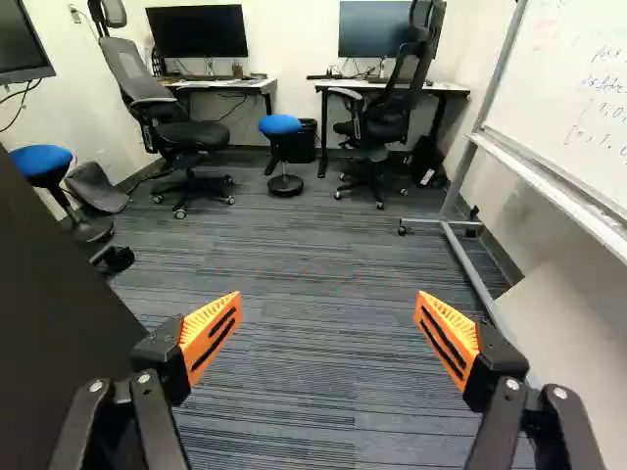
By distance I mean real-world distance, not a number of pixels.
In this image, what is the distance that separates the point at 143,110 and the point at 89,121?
89.1cm

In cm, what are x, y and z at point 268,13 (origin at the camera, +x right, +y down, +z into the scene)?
(-47.7, -208.0, 205.5)

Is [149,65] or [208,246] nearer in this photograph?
[208,246]

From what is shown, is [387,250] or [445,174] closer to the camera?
[387,250]

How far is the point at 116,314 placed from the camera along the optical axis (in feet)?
2.123

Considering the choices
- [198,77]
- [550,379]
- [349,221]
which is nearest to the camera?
[550,379]

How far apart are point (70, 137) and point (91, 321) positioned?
1903mm

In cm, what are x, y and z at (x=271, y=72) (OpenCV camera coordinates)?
(-49.8, -171.0, 230.2)

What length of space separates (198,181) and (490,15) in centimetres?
254.7

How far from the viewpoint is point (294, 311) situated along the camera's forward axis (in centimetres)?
116.7

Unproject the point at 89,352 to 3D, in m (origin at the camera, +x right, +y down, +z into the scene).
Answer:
(-0.570, 0.265, 0.554)

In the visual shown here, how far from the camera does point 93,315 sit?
0.575 meters

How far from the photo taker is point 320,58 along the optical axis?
2193 millimetres

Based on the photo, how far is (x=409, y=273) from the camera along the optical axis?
1.370m

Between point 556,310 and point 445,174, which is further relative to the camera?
point 445,174

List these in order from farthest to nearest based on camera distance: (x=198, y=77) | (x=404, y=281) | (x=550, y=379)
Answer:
(x=198, y=77) → (x=404, y=281) → (x=550, y=379)

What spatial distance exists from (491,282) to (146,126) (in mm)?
2230

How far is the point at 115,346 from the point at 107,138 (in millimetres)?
2132

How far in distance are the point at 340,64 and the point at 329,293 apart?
2.198 metres

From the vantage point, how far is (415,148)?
2.411m

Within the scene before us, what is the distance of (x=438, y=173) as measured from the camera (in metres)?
2.164

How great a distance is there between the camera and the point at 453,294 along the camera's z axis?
1.258 meters

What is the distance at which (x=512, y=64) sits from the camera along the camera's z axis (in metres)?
0.967
